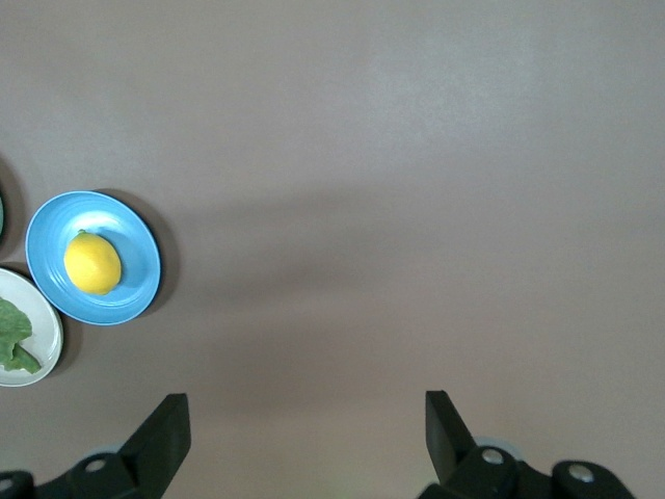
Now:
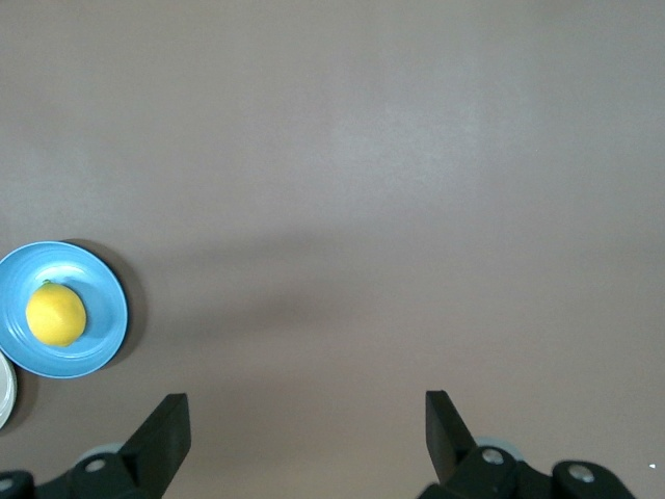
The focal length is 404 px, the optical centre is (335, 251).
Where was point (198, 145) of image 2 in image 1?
[225, 86]
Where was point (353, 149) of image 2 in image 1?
[390, 87]
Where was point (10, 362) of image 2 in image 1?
[54, 308]
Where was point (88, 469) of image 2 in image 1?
on the gripper
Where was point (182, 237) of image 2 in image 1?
[211, 186]
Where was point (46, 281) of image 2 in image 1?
[81, 230]
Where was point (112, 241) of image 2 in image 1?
[142, 191]
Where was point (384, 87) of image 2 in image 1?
[426, 14]
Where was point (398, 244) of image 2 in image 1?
[437, 192]
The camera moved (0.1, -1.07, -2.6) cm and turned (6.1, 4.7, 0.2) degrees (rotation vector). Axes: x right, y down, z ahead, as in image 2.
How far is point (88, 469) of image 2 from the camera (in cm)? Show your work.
Same point in image 1: it moves with the camera, so can't triangulate
Depth by eye: about 10.1 cm
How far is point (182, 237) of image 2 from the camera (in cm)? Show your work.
Same point in image 1: (211, 186)
Lens distortion: small
With the camera's turn undone = (211, 186) rotated by (-6.1, -4.7, -0.2) degrees = (175, 229)
Disparity in y = 229 - 237 = -8 px, too small to triangulate
Depth by eye: about 56.8 cm
